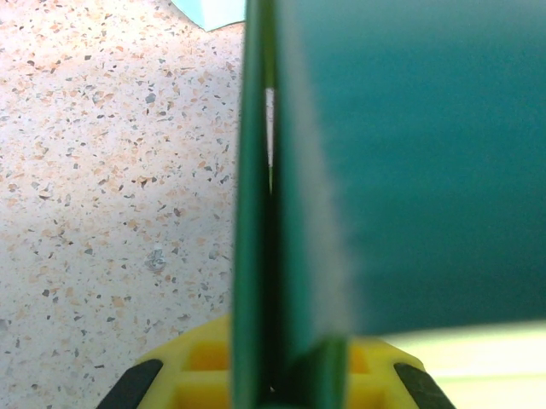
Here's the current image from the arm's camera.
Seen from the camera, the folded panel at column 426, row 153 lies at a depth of 5 inches.
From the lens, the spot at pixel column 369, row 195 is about 5 inches away.
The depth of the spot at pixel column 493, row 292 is 4 inches.
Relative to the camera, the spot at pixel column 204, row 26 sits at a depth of 6 inches.
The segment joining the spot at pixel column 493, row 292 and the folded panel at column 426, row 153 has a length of 2 inches.
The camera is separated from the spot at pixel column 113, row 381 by 4 inches.
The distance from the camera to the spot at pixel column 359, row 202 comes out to 5 inches.
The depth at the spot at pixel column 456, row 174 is 5 inches.
